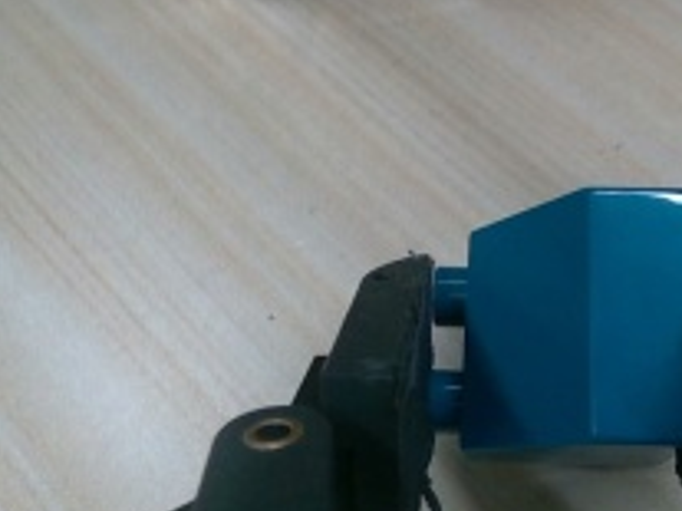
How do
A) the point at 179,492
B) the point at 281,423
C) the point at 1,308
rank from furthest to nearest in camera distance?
the point at 1,308 > the point at 179,492 > the point at 281,423

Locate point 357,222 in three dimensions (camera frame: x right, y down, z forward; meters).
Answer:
(0.004, -0.006, 0.135)

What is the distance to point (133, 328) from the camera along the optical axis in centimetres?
13.7

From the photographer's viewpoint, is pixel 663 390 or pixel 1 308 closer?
pixel 663 390

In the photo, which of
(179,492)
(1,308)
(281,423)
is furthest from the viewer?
(1,308)

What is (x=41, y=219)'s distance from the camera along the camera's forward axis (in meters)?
0.150

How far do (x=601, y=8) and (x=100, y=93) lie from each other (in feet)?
0.340

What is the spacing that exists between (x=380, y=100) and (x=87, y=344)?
70 millimetres

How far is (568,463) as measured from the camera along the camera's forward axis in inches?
4.16

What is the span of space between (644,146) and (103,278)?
103mm

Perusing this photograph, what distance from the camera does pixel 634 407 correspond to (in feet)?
0.240

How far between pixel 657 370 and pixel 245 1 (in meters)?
0.120

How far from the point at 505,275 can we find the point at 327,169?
59 millimetres

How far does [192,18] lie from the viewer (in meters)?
0.160

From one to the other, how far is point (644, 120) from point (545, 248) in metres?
0.061

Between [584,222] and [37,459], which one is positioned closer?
[584,222]

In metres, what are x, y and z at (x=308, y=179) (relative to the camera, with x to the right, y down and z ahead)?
(-0.005, -0.014, 0.140)

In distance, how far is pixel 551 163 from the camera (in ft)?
0.428

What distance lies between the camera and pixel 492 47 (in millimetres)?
142

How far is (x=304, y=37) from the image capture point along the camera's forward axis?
152 millimetres

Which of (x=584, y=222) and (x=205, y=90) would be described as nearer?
(x=584, y=222)

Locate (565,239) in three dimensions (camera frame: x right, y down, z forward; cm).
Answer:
(2.6, -0.2, 8.1)

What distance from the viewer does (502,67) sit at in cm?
14.0
